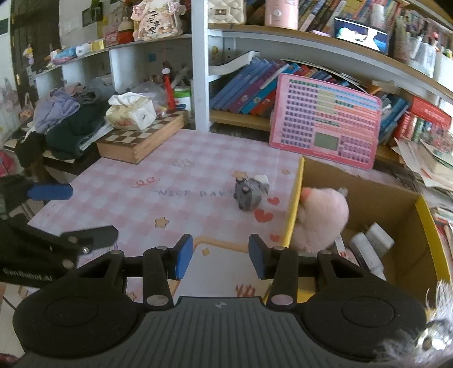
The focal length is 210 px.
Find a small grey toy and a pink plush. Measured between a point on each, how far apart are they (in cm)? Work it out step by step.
Small grey toy: pixel (249, 194), depth ≈ 36.1 cm
Pink plush: pixel (323, 220), depth ≈ 25.5 cm
Difference in the image plane ≈ 9.3 cm
Depth difference = 36.1 − 25.5 = 10.6 cm
Distance = √(difference in the image plane² + depth difference²) = √(9.3² + 10.6²) = 14.1 cm
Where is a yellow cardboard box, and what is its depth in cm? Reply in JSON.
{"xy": [295, 198], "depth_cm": 23.2}
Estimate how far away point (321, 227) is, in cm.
25.9
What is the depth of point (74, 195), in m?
0.41
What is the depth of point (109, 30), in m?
0.59
